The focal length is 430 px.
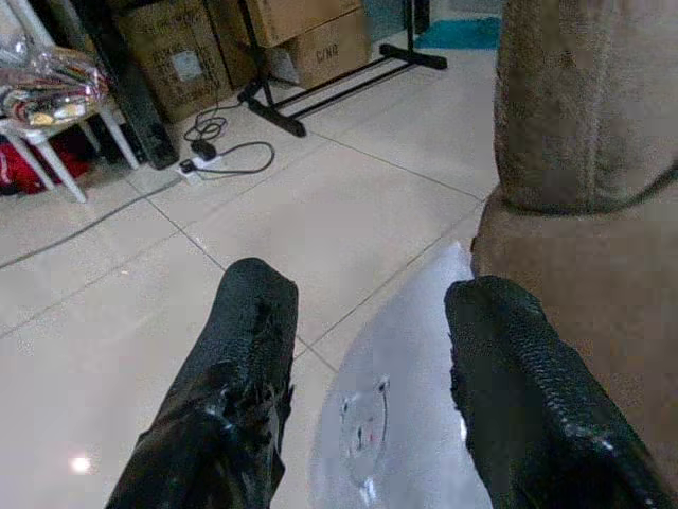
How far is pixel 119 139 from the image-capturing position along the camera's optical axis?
1314 mm

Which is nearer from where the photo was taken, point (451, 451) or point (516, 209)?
point (451, 451)

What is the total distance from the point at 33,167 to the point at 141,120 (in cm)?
38.6

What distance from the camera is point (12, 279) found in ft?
3.54

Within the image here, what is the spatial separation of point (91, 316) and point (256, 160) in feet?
2.05

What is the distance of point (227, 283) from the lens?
0.262 ft

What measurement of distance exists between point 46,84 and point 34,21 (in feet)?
1.15

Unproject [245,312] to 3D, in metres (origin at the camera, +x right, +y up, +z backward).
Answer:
(-0.016, -0.010, -0.071)

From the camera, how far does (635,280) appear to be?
33.2cm

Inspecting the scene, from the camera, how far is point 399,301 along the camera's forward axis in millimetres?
412

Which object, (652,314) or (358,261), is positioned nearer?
(652,314)

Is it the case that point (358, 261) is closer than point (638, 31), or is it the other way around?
point (638, 31)

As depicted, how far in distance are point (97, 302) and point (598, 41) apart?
40.26 inches

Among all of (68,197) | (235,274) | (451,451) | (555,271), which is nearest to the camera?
(235,274)

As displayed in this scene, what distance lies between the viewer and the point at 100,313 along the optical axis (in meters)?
0.94

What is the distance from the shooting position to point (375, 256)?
93.0cm

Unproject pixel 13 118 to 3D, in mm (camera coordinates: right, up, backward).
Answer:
(-871, 354, -1132)

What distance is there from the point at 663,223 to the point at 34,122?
1.37 meters

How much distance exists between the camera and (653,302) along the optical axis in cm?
31.4

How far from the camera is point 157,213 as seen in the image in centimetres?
118.5

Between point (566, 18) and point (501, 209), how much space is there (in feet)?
0.62

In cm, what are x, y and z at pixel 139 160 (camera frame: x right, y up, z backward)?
(-66.0, 29.7, -139.5)

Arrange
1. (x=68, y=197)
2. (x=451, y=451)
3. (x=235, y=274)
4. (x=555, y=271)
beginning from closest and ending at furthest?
(x=235, y=274)
(x=451, y=451)
(x=555, y=271)
(x=68, y=197)
